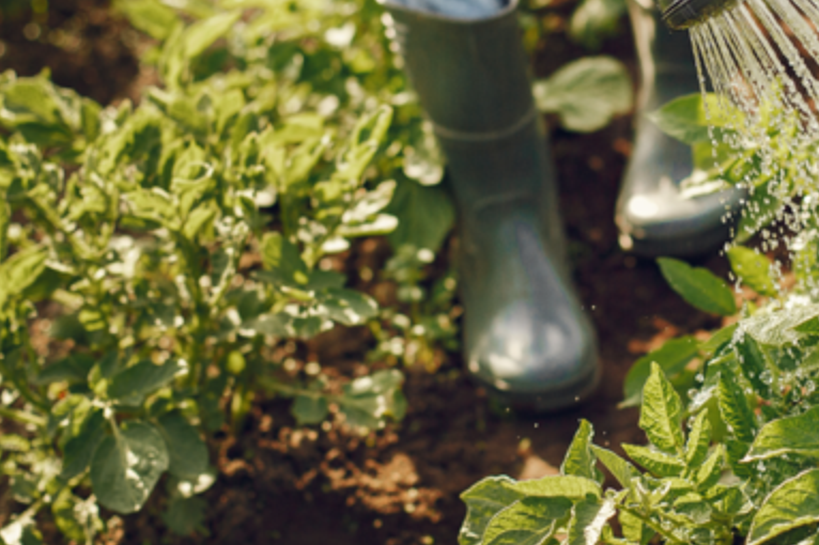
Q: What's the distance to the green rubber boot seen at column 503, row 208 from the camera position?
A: Looks like 1.22 metres.
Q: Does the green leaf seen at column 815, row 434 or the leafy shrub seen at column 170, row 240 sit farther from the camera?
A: The leafy shrub is deeper.
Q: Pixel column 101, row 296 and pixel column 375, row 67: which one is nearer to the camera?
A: Pixel column 101, row 296 sits closer.
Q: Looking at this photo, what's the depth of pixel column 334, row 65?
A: 1.27 metres.
